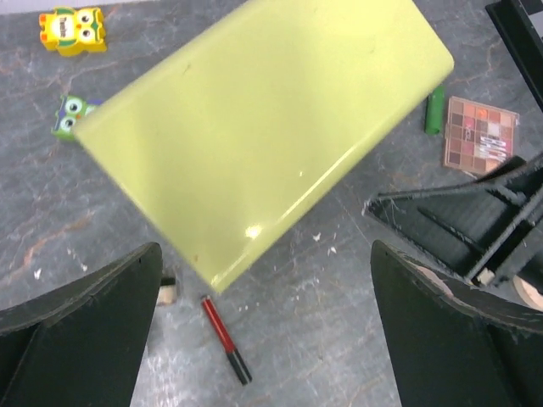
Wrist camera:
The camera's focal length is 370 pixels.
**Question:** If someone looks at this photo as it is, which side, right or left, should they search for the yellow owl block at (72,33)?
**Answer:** left

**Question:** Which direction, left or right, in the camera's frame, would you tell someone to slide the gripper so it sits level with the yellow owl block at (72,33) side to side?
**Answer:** left

